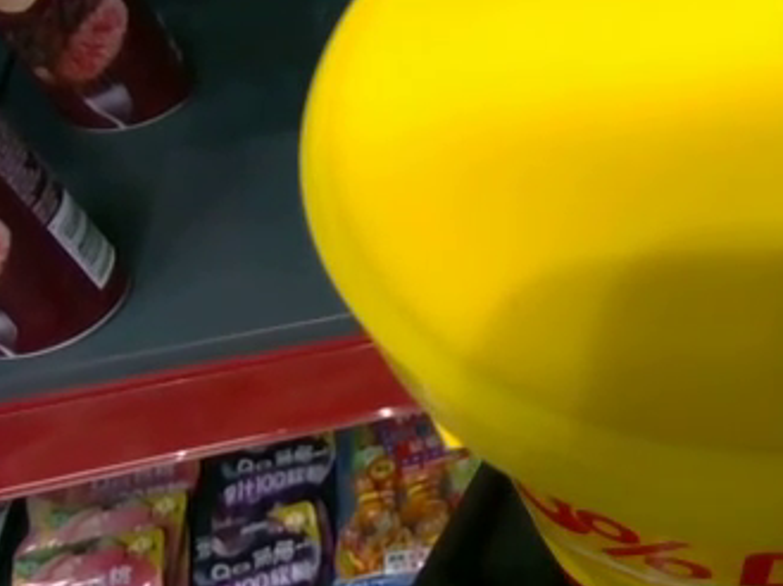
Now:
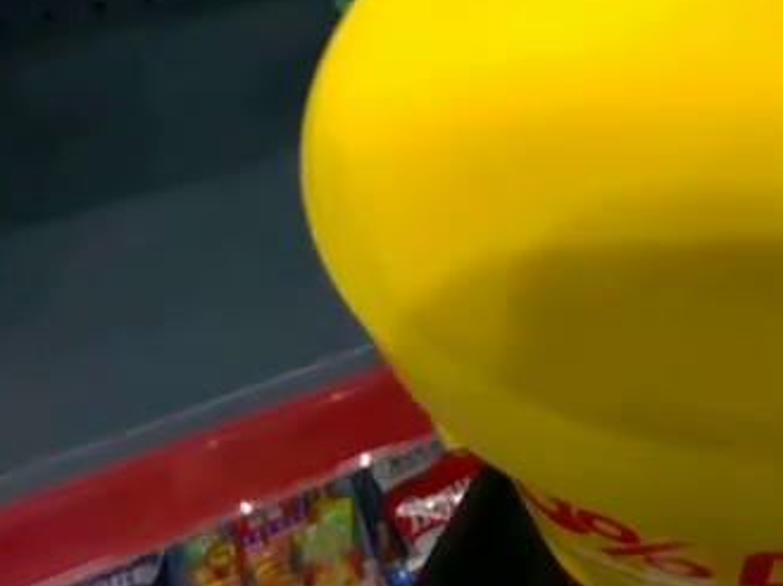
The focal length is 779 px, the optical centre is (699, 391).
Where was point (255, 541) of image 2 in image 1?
[413, 464]
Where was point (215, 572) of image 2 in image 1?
[374, 484]
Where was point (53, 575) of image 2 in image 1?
[263, 428]
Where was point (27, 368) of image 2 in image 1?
[274, 245]
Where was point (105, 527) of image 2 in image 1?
[312, 394]
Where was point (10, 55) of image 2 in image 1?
out of view
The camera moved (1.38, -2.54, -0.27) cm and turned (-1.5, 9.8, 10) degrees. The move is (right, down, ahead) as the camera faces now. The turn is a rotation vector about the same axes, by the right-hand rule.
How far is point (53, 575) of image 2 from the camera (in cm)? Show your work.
In image 1: (263, 428)
Lens distortion: small
Without the rotation = (263, 428) rotated by (1.5, -9.8, -10) degrees = (83, 508)
Disparity in y = 508 - 575 = -67 px
Pixels from centre = 508 - 391 = 117 px
Depth = (focal length * move down - pixels from centre * move ahead) / disparity = (779 * (-2.54) - 117 * (-0.27)) / (-67) = (-1978.66 - (-31.59)) / (-67) = -1947.07 / (-67) = 29.1 cm
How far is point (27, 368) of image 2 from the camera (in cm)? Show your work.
In image 1: (274, 245)
Lens distortion: small
Without the rotation = (274, 245) rotated by (1.5, -9.8, -10) degrees = (55, 303)
Disparity in y = 303 - 368 = -65 px
Pixels from centre = 303 - 391 = -88 px
Depth = (focal length * move down - pixels from centre * move ahead) / disparity = (779 * (-2.54) - (-88) * (-0.27)) / (-65) = (-1978.66 - 23.76) / (-65) = -2002.42 / (-65) = 30.8 cm
